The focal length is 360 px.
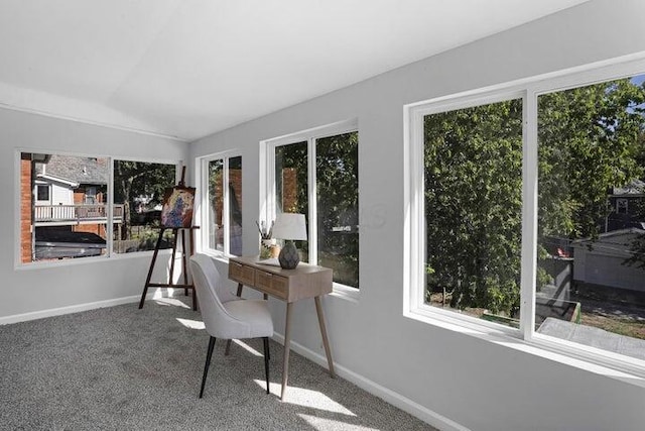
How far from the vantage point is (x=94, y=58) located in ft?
9.46

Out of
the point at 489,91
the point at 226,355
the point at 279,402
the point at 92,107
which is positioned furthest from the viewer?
the point at 92,107

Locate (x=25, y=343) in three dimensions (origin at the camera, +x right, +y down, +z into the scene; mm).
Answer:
(-2860, 1233, 3426)

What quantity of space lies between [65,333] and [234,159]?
8.59 feet

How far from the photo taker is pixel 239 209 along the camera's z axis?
4.39 metres

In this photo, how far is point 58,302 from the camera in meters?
4.35

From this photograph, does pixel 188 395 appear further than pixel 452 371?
Yes

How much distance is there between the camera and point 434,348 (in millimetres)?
2230

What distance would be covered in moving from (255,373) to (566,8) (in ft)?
10.1

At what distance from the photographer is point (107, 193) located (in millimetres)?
4742

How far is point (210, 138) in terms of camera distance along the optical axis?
482 cm

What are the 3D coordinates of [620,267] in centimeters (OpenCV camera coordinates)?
(144, 25, 172)

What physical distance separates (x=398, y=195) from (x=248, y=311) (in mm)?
1432

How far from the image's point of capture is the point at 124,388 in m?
2.63

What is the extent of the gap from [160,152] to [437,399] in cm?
470

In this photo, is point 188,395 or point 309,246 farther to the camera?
point 309,246

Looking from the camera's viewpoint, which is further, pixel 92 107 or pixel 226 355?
pixel 92 107

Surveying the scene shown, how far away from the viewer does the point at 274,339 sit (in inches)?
141

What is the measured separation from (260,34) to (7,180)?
3647 millimetres

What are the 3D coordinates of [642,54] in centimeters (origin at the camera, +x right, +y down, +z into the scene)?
(136, -69, 151)

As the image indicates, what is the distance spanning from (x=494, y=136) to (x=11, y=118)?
4.91m

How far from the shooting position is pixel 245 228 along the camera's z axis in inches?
161

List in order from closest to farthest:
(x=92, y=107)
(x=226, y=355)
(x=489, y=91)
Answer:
1. (x=489, y=91)
2. (x=226, y=355)
3. (x=92, y=107)
